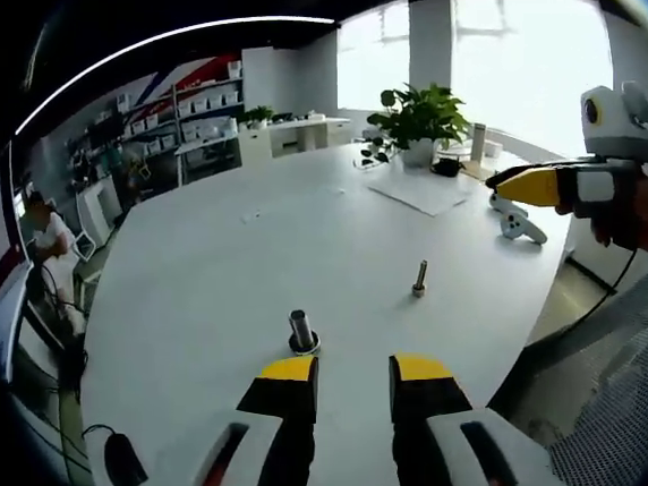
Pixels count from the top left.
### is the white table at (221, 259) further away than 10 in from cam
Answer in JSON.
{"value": true}

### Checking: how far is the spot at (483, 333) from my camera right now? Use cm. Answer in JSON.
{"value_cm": 25.7}

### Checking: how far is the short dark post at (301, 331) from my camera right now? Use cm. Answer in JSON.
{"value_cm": 24.2}

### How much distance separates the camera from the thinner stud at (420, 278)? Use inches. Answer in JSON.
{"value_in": 12.1}

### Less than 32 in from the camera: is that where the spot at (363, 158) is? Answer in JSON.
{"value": false}

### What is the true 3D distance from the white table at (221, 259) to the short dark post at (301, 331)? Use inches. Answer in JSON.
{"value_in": 11.0}

